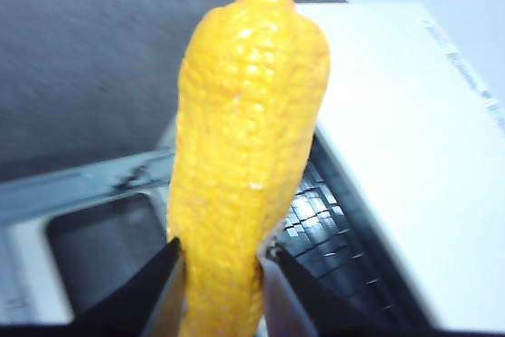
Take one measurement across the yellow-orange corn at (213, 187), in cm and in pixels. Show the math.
Real size ≈ 3.6 cm
Opposite edges: (171, 177), (289, 207)
Apparent size = sqrt((289 - 171)^2 + (207 - 177)^2) = 122 px
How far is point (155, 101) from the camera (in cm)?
43.4
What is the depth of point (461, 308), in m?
0.195
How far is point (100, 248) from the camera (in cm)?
33.5
